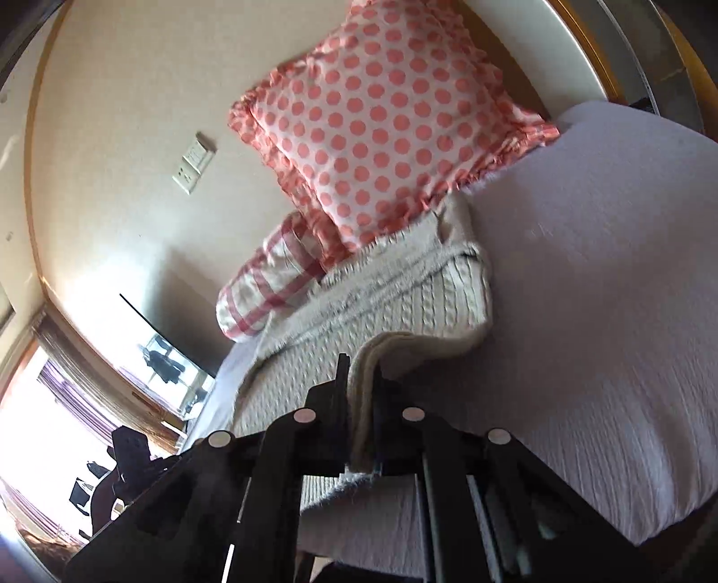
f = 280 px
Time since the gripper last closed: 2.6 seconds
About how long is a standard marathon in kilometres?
About 42 kilometres
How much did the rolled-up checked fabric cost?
Can't tell from the photo
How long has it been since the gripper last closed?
It has been 2.6 seconds since the gripper last closed.
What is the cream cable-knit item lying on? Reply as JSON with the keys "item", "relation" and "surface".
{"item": "cream cable-knit item", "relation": "on", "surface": "bed"}
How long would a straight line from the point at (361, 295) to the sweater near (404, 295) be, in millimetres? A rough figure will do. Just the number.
99
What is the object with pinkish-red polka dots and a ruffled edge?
A pillow
